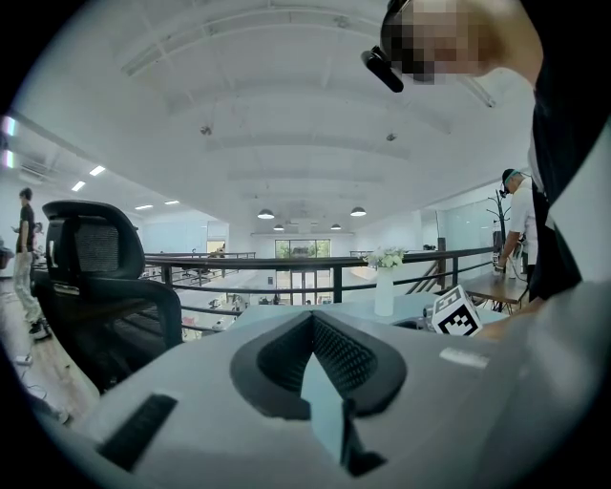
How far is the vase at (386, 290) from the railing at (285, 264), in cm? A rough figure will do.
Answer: 64 centimeters
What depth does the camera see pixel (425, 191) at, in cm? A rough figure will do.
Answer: 306 centimeters
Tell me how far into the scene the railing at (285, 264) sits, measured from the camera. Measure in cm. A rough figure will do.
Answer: 97 centimeters
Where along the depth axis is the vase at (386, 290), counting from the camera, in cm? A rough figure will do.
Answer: 61 centimeters
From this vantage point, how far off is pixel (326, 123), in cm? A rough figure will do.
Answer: 256 centimeters
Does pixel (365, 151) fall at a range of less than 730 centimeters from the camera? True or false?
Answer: true
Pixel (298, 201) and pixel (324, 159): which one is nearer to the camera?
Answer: pixel (324, 159)
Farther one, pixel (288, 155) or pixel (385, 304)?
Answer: pixel (288, 155)
